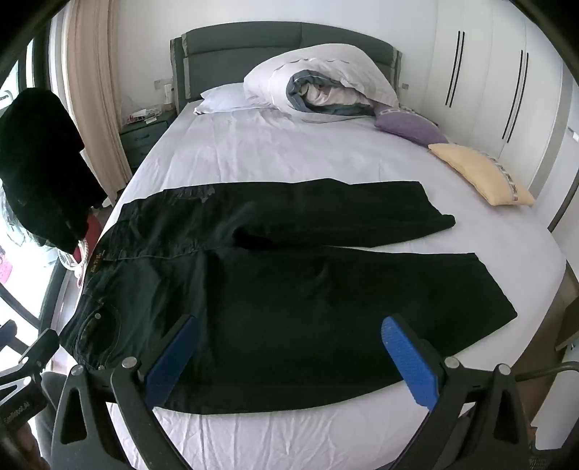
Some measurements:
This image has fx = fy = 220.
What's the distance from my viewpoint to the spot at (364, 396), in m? 0.209 m.
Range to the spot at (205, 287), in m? 0.273 m.
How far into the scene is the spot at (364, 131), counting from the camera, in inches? 34.8 in.
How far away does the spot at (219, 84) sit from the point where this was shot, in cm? 133.1 cm.
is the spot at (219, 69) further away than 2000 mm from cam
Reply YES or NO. NO.
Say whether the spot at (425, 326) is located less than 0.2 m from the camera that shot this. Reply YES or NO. NO.
